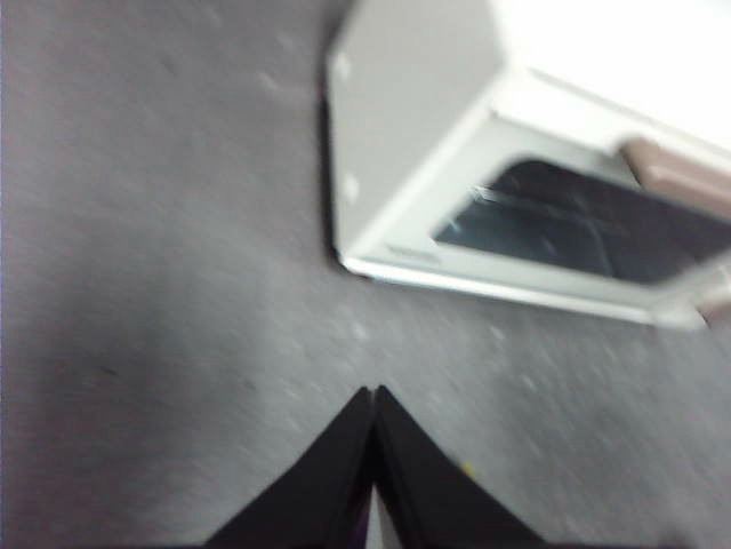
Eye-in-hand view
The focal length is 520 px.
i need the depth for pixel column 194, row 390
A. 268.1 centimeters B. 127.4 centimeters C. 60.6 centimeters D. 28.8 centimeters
D
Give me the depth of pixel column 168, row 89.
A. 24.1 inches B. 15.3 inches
B
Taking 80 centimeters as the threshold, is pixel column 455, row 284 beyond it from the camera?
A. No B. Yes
A
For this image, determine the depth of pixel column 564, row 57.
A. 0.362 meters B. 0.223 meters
B
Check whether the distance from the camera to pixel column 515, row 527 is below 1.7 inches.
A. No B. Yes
A
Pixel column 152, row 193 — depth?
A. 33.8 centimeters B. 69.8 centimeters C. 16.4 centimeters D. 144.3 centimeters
A
